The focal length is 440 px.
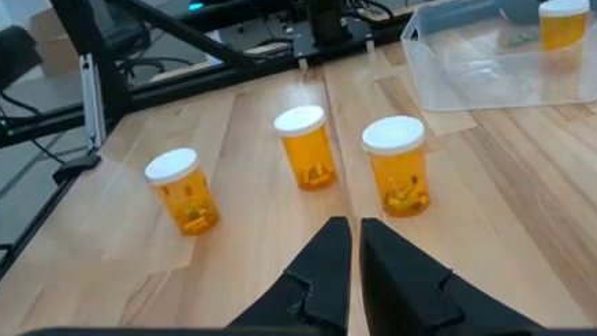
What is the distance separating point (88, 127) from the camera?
2.177 feet

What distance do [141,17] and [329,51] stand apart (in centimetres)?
28.9

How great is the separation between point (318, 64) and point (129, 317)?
1.560 feet

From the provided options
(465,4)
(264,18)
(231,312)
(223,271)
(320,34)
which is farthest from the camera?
(264,18)

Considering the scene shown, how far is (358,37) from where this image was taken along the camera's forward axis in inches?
26.66

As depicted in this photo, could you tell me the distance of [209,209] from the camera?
39.9cm

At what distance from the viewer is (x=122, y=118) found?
72.9 centimetres

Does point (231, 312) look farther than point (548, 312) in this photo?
Yes

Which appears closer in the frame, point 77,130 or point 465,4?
point 465,4

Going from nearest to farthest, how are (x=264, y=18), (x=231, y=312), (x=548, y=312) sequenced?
(x=548, y=312) < (x=231, y=312) < (x=264, y=18)

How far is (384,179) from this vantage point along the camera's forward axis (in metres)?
0.33

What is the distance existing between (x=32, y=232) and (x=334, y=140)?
0.34 metres

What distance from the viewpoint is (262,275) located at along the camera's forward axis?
1.094 feet

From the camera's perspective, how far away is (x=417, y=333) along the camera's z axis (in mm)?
63

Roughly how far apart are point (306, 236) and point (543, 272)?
6.69 inches

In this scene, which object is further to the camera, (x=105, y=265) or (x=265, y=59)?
(x=265, y=59)

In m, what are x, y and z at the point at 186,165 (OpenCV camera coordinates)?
(-0.092, -0.002, 0.370)

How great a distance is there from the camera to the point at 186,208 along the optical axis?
0.39 metres

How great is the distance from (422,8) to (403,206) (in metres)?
0.32

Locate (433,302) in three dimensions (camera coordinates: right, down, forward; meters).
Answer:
(0.020, 0.020, 0.064)

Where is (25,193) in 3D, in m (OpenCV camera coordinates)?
(-0.344, 0.032, 0.573)

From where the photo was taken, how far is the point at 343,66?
2.155 ft

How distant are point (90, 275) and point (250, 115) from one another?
0.29 m
